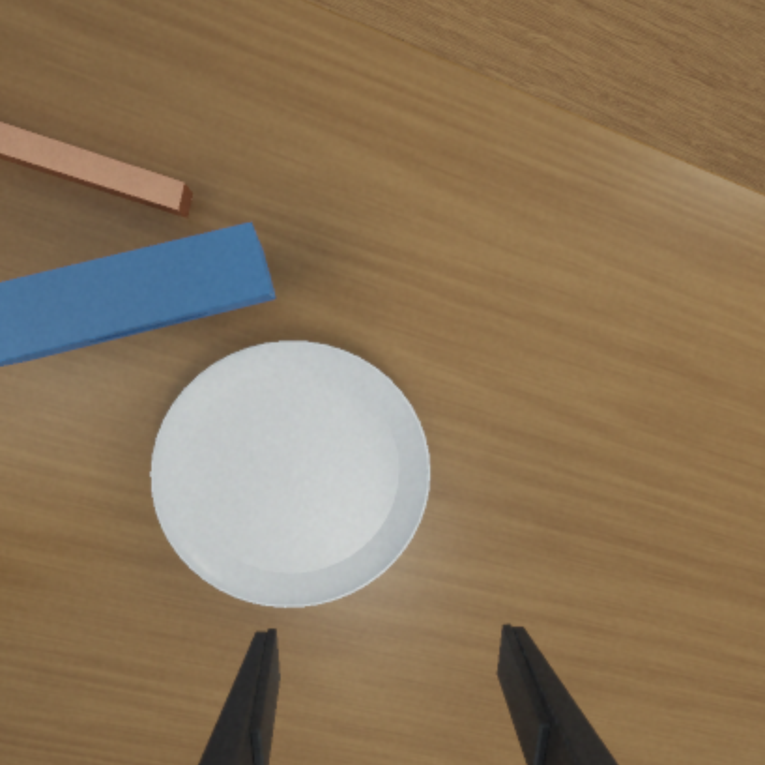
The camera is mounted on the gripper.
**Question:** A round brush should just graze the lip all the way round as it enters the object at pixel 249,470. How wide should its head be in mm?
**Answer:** 135

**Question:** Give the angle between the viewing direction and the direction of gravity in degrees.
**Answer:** 12

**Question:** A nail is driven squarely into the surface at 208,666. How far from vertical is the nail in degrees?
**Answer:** 0

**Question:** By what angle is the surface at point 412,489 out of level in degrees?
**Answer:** 38

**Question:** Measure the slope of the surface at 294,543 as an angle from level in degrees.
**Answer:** 0

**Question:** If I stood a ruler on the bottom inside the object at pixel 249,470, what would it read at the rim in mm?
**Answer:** 11

